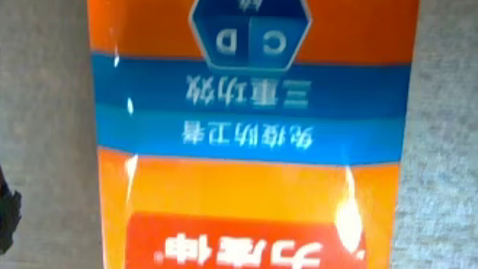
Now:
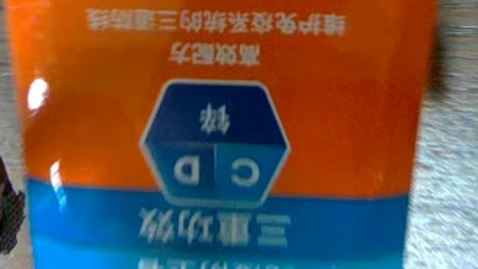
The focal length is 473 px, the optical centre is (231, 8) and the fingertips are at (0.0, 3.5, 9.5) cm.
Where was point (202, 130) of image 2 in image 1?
[240, 6]
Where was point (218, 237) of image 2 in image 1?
[251, 100]
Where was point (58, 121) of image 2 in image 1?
[121, 1]
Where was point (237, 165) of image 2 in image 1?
[268, 36]
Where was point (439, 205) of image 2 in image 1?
[438, 111]
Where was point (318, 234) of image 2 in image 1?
[335, 97]
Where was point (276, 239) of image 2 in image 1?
[299, 101]
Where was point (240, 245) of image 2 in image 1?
[269, 107]
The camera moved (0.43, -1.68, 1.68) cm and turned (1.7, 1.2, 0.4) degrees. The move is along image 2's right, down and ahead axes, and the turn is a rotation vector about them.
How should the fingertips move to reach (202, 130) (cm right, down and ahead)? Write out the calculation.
Same point in image 1: (240, 6)
Lens distortion: small
With the camera's turn undone = (240, 6) rotated by (-1.7, -1.2, -0.4) degrees = (230, 20)
Disparity in y = 20 - 130 = -110 px
Pixels from centre = 20 - 8 = 12 px
Depth = (focal length · move down - pixels from centre · move ahead) / disparity = (473 · (-1.68) - 12 · 1.68) / (-110) = (-794.64 - 20.16) / (-110) = -814.8 / (-110) = 7.4 cm
Right of the camera = (x - centre x) · depth / focal length = (202 - 231) · 7.4 / 473 = -0.5 cm
Down from the camera = (y - centre y) · depth / focal length = (130 - 8) · 7.4 / 473 = 1.9 cm
Offset = (right, down, depth) - fingertips = (-0.5, 1.9, 7.4) - (0.0, 3.5, 9.5) = (-0.5, -1.6, -2.1) cm
If I closed now, would that point be between the fingertips? no
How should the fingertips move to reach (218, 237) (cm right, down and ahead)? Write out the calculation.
Same point in image 1: (251, 100)
Lens distortion: small
With the camera's turn undone = (251, 100) rotated by (-1.7, -1.2, -0.4) degrees = (242, 114)
Disparity in y = 114 - 237 = -123 px
Pixels from centre = 114 - 8 = 106 px
Depth = (focal length · move down - pixels from centre · move ahead) / disparity = (473 · (-1.68) - 106 · 1.68) / (-123) = (-794.64 - 178.08) / (-123) = -972.72 / (-123) = 7.9 cm
Right of the camera = (x - centre x) · depth / focal length = (218 - 231) · 7.9 / 473 = -0.2 cm
Down from the camera = (y - centre y) · depth / focal length = (237 - 8) · 7.9 / 473 = 3.8 cm
Offset = (right, down, depth) - fingertips = (-0.2, 3.8, 7.9) - (0.0, 3.5, 9.5) = (-0.2, 0.3, -1.6) cm
If I closed now, would that point be between the fingertips? yes
